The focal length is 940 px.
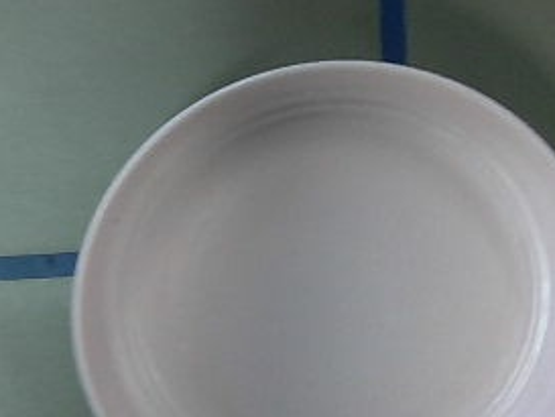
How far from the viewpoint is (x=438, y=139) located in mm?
356

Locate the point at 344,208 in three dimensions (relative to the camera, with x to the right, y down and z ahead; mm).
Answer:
(26, 0, 371)

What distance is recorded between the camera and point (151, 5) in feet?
1.172

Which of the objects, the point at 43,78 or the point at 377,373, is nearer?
the point at 43,78

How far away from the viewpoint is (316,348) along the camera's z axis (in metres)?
0.388

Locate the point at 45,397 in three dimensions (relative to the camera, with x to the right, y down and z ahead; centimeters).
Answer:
(-9.6, 7.8, 40.3)

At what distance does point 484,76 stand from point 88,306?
0.176 metres

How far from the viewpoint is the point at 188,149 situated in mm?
351

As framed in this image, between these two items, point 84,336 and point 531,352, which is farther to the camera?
point 531,352

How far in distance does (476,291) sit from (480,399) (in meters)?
0.047

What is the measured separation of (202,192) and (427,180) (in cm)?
8.8

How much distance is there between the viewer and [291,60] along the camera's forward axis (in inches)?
14.27

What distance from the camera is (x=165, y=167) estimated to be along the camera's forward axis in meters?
0.353

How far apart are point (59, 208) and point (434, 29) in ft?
0.536

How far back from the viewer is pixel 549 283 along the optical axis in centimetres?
37.3

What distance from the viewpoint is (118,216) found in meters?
0.354

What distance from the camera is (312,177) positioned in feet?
1.204

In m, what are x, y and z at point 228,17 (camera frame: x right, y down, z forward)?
(-0.019, -0.073, 0.358)

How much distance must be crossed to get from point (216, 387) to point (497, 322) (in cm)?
11.8

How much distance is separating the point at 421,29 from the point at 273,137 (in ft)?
0.233
